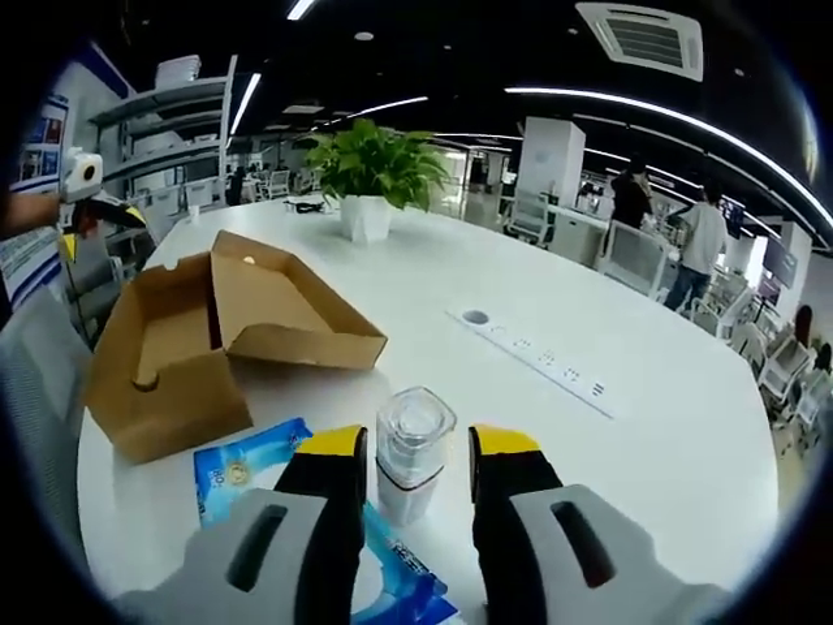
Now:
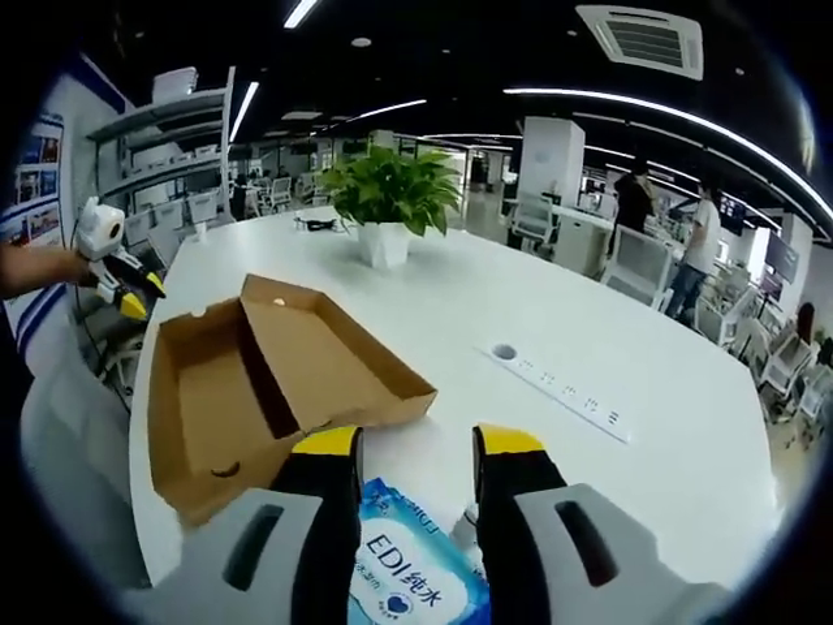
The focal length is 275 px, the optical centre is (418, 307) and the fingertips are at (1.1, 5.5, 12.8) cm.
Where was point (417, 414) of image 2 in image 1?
[364, 364]
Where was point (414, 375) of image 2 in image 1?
[368, 325]
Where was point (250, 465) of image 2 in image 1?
[170, 378]
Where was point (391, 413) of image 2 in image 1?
[329, 353]
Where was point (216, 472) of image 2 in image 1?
[137, 384]
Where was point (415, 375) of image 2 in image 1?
[369, 325]
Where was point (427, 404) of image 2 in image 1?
[376, 354]
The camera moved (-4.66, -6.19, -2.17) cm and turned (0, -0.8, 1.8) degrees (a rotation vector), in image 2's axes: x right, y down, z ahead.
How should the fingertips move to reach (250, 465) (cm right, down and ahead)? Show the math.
Same point in image 1: (170, 378)
Lens distortion: too large to triangulate
Depth ≈ 15.7 cm
Right of the camera ≈ -13.0 cm
Down from the camera ≈ 12.2 cm
From the fingertips = (right, down, depth) - fingertips = (-13.0, 12.2, 15.7) - (1.1, 5.5, 12.8) = (-14.1, 6.7, 2.9) cm
Would the fingertips close on that exact spot? no
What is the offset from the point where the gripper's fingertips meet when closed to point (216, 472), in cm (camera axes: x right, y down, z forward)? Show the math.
Same point in image 1: (137, 384)
Lens distortion: too large to triangulate
Depth ≈ 14.1 cm
Right of the camera ≈ -15.7 cm
Down from the camera ≈ 12.8 cm
From the fingertips = (right, down, depth) - fingertips = (-15.7, 12.8, 14.1) - (1.1, 5.5, 12.8) = (-16.8, 7.3, 1.3) cm
Would the fingertips close on that exact spot? no
